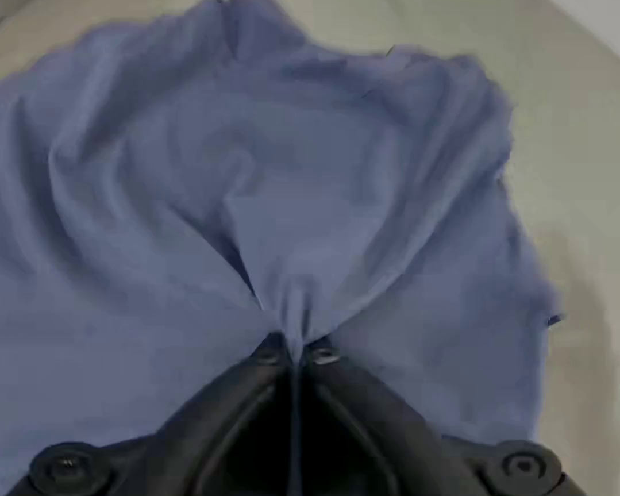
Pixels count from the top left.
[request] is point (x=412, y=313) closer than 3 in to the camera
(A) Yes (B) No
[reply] B
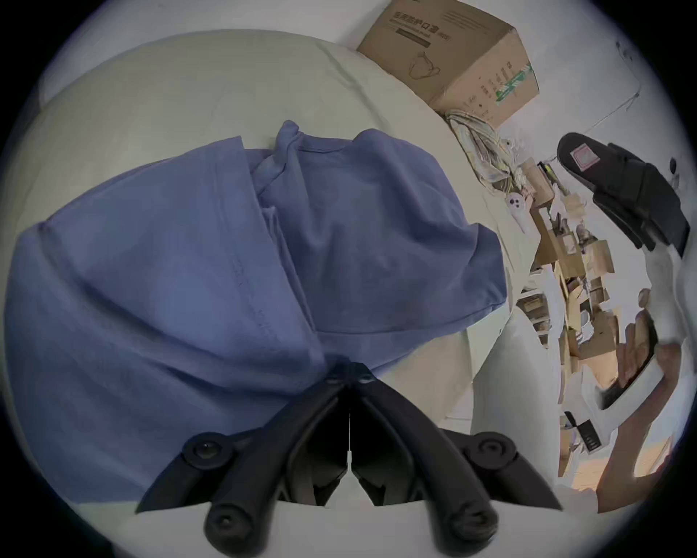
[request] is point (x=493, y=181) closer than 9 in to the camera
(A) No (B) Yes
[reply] A
